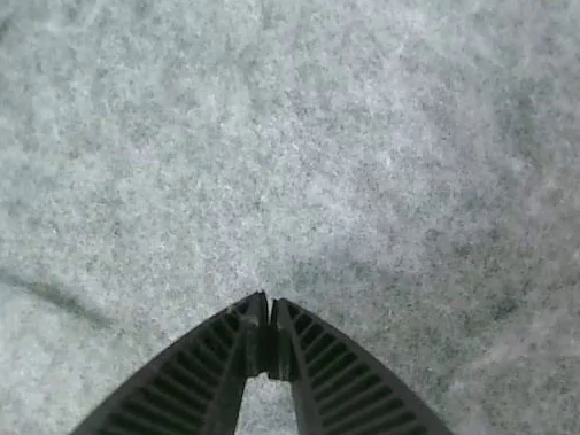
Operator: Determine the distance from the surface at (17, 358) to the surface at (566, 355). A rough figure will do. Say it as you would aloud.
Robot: sixteen centimetres
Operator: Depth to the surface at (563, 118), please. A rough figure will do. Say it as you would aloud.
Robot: sixteen centimetres
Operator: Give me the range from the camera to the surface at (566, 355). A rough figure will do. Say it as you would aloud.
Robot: fifteen centimetres
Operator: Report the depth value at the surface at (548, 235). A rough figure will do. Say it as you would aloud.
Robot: sixteen centimetres
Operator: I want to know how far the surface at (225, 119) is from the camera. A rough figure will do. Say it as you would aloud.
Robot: fifteen centimetres
